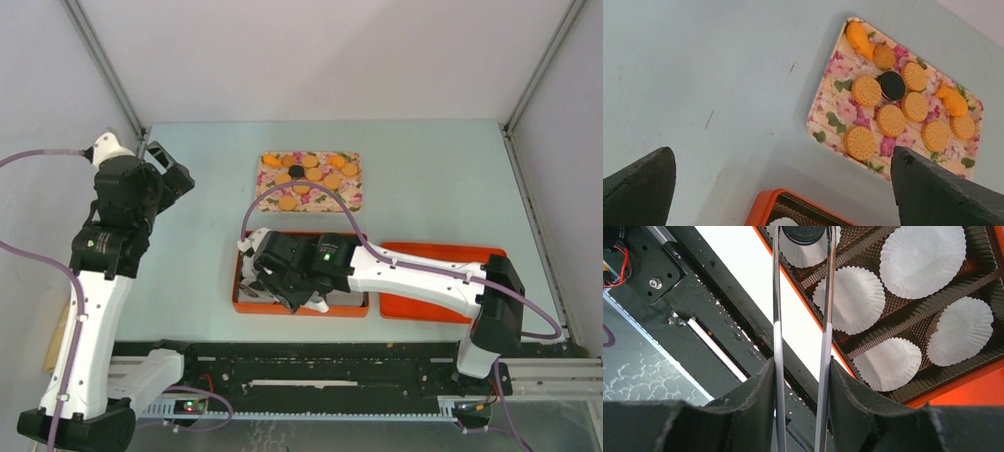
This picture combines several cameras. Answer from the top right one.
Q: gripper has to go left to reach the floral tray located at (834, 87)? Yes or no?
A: no
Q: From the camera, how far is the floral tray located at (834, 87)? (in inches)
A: about 21.6 inches
